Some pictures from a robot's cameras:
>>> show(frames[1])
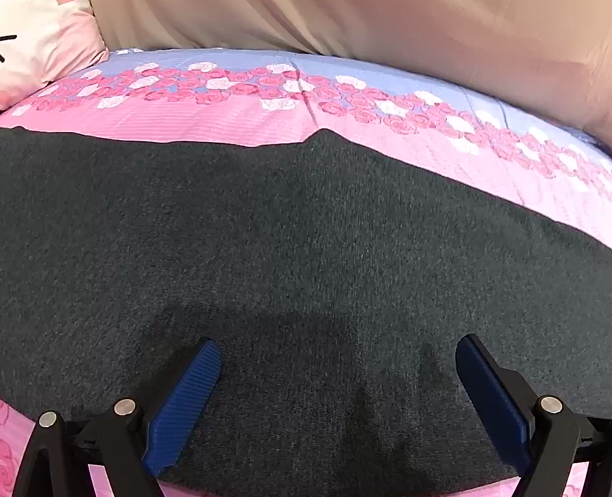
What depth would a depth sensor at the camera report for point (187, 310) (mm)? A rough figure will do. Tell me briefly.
Point (187, 310) has a depth from the camera of 130 millimeters.
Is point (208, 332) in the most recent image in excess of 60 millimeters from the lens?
yep
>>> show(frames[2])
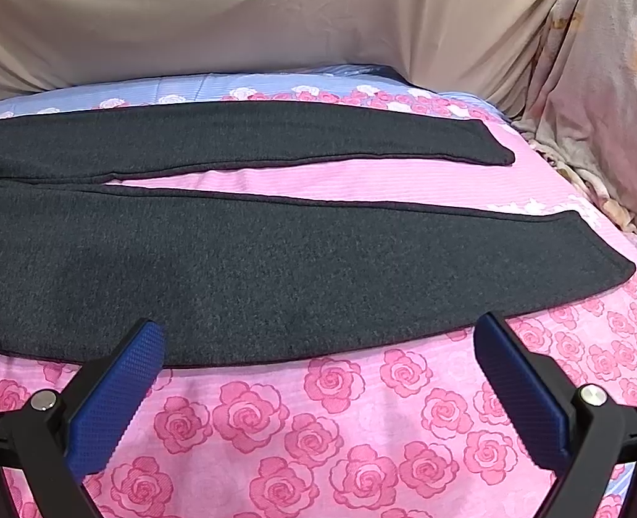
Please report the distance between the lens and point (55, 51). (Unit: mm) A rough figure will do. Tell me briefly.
Along the camera's viewing axis, point (55, 51) is 409 millimeters out.
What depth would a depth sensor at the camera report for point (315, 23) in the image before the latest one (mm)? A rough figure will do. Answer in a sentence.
Point (315, 23) in the image before the latest one has a depth from the camera of 360 millimeters.
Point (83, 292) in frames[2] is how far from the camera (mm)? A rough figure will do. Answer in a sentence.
The photo places point (83, 292) in frames[2] at a depth of 218 millimeters.
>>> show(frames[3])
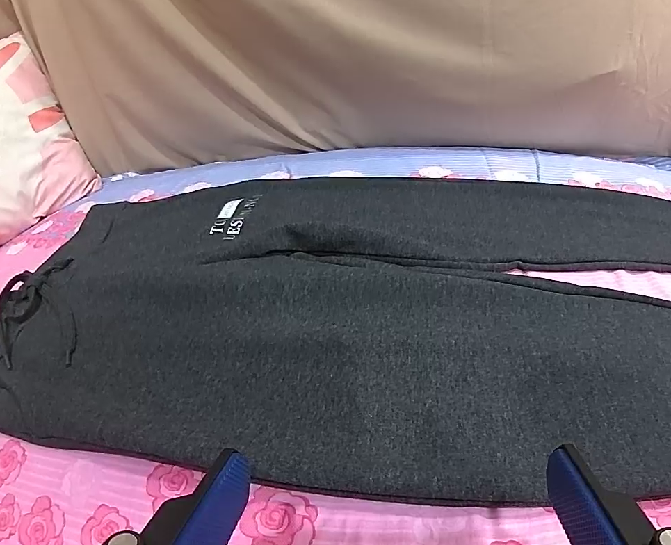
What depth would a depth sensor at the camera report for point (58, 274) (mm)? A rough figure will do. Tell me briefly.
The camera sees point (58, 274) at a depth of 361 millimeters.
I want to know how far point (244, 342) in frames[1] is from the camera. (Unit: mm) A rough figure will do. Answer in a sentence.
In camera coordinates, point (244, 342) in frames[1] has a depth of 126 millimeters.
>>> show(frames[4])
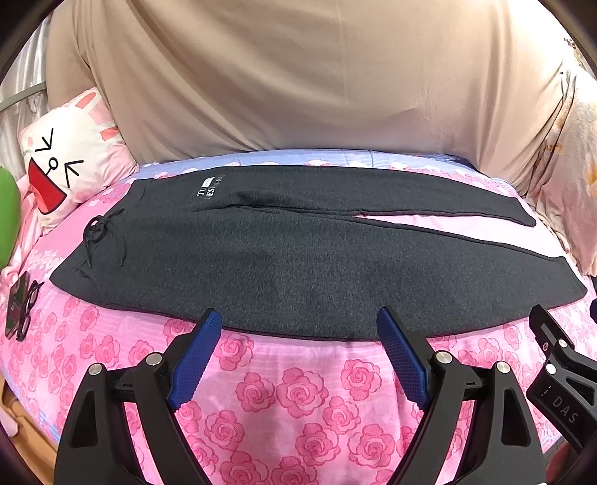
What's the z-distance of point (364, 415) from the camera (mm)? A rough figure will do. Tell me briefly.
The depth at point (364, 415) is 134 millimeters.
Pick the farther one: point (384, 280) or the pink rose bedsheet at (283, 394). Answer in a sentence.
For point (384, 280) versus the pink rose bedsheet at (283, 394), the deeper object is point (384, 280).
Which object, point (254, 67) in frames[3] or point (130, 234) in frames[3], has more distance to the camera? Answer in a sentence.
Between point (254, 67) in frames[3] and point (130, 234) in frames[3], the greater distance from the camera belongs to point (254, 67) in frames[3].
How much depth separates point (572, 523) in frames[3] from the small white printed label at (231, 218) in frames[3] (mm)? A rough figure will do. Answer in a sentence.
The camera's distance to the small white printed label at (231, 218) in frames[3] is greater than its distance to point (572, 523) in frames[3] by 342 millimeters.
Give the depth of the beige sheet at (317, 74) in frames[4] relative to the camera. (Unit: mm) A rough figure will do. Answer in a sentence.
The estimated depth of the beige sheet at (317, 74) in frames[4] from the camera is 357 millimeters.
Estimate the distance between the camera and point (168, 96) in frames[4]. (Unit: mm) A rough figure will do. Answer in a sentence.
The distance between the lens and point (168, 96) in frames[4] is 396 millimeters.
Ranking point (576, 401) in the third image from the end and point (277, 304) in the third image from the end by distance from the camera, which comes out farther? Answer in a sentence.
Between point (576, 401) in the third image from the end and point (277, 304) in the third image from the end, the greater distance from the camera belongs to point (277, 304) in the third image from the end.
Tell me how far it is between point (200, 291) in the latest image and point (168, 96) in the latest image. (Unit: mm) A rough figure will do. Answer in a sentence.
The estimated distance from point (168, 96) in the latest image to point (200, 291) in the latest image is 501 millimeters.
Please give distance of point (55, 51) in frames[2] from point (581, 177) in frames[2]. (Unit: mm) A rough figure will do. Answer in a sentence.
A string stretched from point (55, 51) in frames[2] to point (581, 177) in frames[2] would measure 845 millimeters.
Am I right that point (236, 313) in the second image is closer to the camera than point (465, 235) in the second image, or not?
yep
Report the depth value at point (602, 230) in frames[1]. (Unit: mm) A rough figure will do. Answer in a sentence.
Point (602, 230) in frames[1] lies at roughly 237 millimeters from the camera.
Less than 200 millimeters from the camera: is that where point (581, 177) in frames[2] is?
nope
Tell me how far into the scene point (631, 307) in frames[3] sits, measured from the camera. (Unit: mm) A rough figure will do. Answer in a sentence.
The range from the camera to point (631, 307) in frames[3] is 255 millimeters.
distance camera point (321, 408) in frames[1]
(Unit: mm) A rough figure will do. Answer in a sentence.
The camera's distance to point (321, 408) in frames[1] comes out to 112 millimeters.
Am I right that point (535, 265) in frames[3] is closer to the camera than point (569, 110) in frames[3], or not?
yep
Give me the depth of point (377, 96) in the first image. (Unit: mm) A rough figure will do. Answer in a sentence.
Measured from the camera, point (377, 96) in the first image is 329 millimeters away.
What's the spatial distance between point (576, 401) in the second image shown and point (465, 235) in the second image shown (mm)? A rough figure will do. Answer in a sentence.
Point (465, 235) in the second image shown lies at a distance from point (576, 401) in the second image shown of about 262 millimeters.
